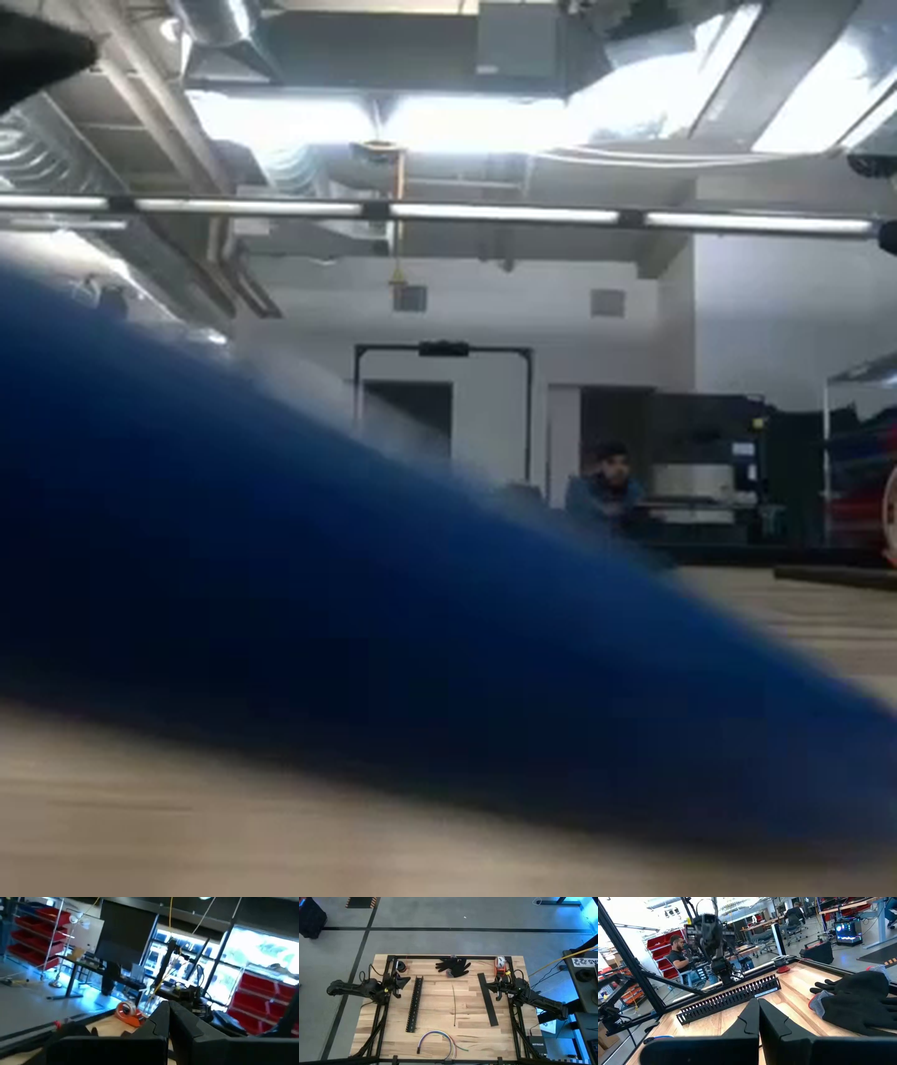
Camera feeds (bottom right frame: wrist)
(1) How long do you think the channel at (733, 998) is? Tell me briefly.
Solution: That's around 39.5cm.
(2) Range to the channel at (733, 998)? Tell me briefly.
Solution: 55.7cm, roughly.
